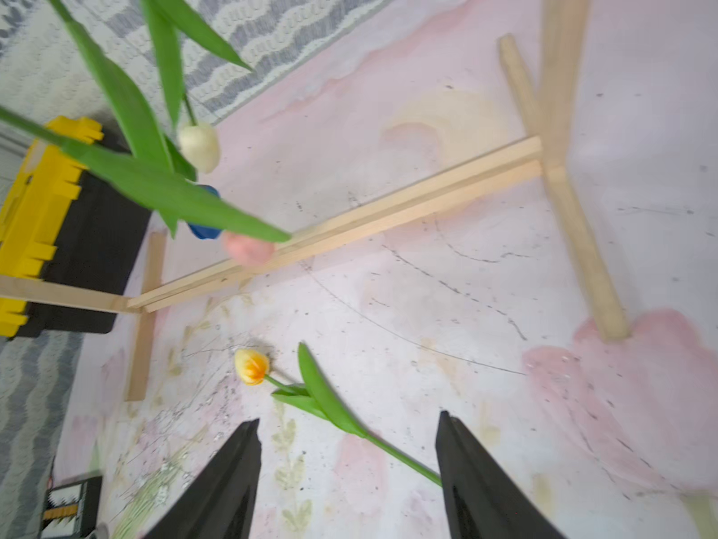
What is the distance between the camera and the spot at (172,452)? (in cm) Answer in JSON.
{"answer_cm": 39}
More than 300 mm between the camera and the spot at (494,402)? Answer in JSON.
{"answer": false}
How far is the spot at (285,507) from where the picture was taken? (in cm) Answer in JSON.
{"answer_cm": 30}
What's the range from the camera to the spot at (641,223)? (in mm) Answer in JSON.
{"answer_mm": 227}
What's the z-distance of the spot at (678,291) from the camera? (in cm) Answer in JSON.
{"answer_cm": 21}
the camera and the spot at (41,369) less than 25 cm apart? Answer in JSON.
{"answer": false}
